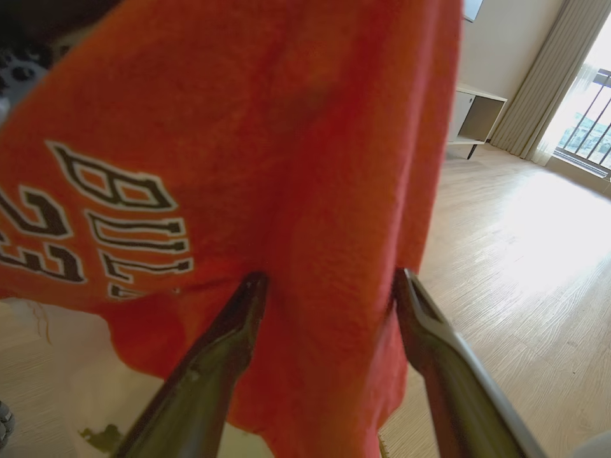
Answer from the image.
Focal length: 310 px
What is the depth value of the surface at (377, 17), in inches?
3.0 in.
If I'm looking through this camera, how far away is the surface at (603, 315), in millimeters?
1067 mm.
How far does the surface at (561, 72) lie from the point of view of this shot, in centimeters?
261.8 cm.
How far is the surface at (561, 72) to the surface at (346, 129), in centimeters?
367.3 cm.
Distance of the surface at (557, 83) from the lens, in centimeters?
264.3 cm.
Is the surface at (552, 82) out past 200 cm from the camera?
Yes.
